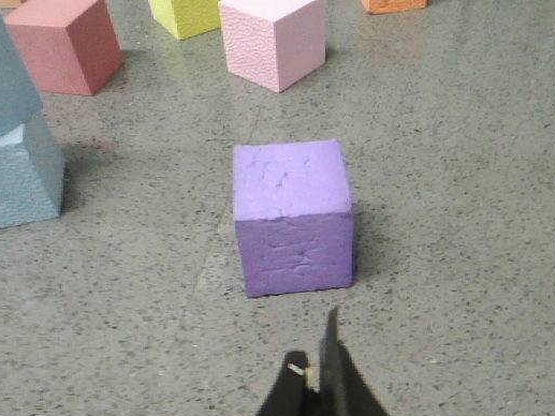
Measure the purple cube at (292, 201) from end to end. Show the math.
True span ≈ 8.0 cm
Edges: (289, 144), (298, 290)
Span in the image = √((298 - 289)² + (290 - 144)²) = 146 px
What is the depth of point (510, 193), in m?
0.342
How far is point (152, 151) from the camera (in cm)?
39.0
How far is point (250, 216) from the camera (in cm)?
25.1
